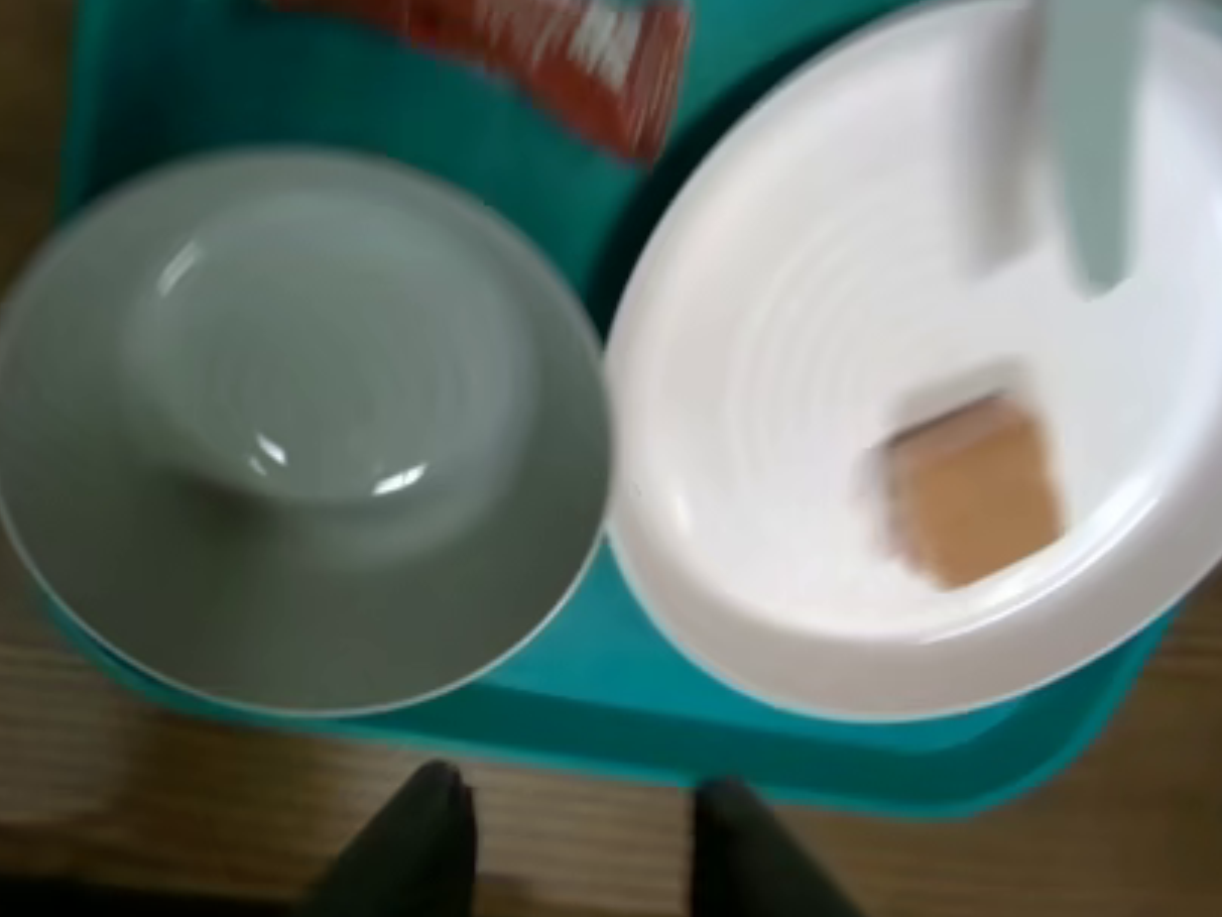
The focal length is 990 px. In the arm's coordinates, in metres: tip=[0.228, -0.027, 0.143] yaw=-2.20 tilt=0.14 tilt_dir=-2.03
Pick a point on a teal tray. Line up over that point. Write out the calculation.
Teal tray: pixel (207, 71)
Where the gripper would land: (490, 340)
Error right in the picture ≈ -0.057 m
Error up in the picture ≈ 0.058 m
Picture right, in the arm's axes = (cos(yaw), sin(yaw)) = (cos(-2.20), sin(-2.20)) = (-0.589, -0.808)
Picture up, in the arm's axes = (-sin(yaw), cos(yaw)) = (0.808, -0.589)
Move = error right × picture right + error up × picture up = -0.057 × (-0.589, -0.808) + 0.058 × (0.808, -0.589) = (0.080, 0.012) m
Target = tip + move = (0.228, -0.027) + (0.080, 0.012) = (0.308, -0.015) m
Length of the move = √(0.080² + 0.012²) = 0.081 m
Lined up before the move (within 0.02 m)? 0.081 ≥ 0.02, so no
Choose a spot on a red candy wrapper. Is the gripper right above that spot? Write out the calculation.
Red candy wrapper: pixel (585, 46)
Where the gripper would land: (490, 340)
Error right in the picture ≈ 0.019 m
Error up in the picture ≈ 0.064 m
Picture right, in the arm's axes = (cos(yaw), sin(yaw)) = (cos(-2.20), sin(-2.20)) = (-0.589, -0.808)
Picture up, in the arm's axes = (-sin(yaw), cos(yaw)) = (0.808, -0.589)
Move = error right × picture right + error up × picture up = 0.019 × (-0.589, -0.808) + 0.064 × (0.808, -0.589) = (0.041, -0.053) m
Target = tip + move = (0.228, -0.027) + (0.041, -0.053) = (0.269, -0.080) m
Length of the move = √(0.041² + (-0.053)²) = 0.067 m
Lined up (within 0.02 m)? 0.067 ≥ 0.02, so no
